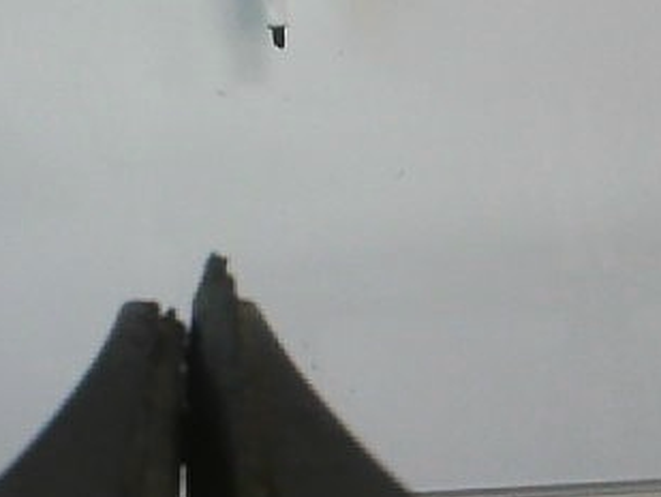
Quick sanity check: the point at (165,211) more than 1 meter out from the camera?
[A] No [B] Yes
A
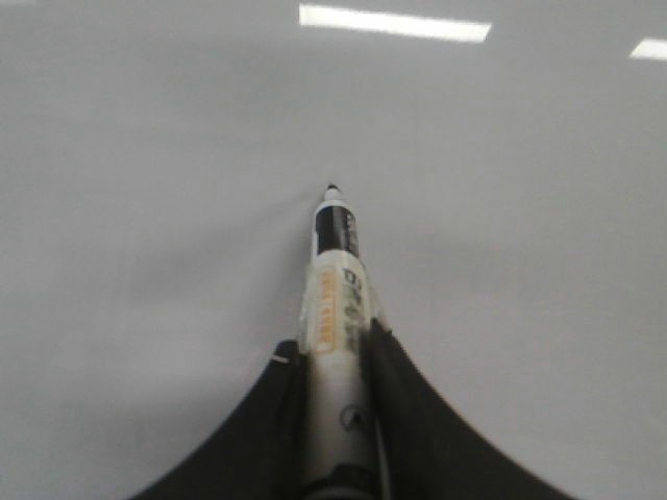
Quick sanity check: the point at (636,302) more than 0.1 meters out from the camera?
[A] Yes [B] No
A
